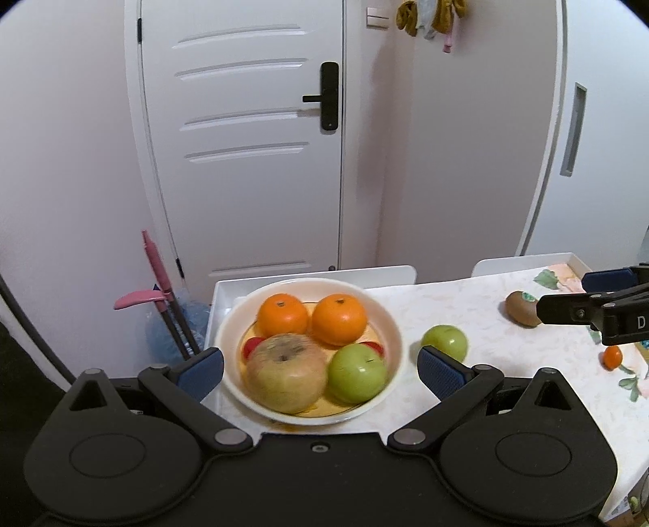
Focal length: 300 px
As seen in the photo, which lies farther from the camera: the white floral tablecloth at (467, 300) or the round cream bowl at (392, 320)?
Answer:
white floral tablecloth
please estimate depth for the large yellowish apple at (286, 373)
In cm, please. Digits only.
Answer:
23.5
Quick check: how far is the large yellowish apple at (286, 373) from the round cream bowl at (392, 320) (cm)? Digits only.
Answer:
15.0
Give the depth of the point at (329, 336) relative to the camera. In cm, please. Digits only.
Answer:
31.8
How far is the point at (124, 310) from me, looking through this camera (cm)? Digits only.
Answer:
87.8
